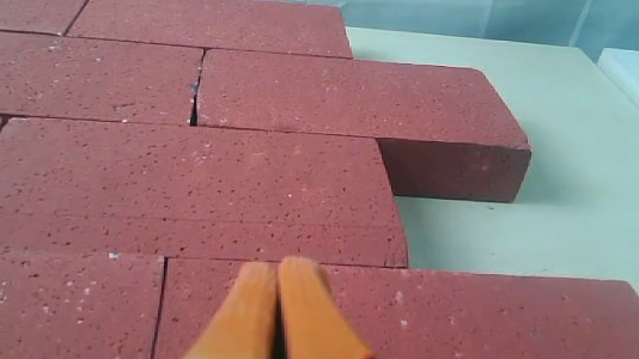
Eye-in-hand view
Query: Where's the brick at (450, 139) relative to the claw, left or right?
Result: Right.
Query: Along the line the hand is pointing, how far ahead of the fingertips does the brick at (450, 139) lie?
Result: Around 0.28m.
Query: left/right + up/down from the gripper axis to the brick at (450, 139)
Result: 0.12m to the right; 0.07m down.
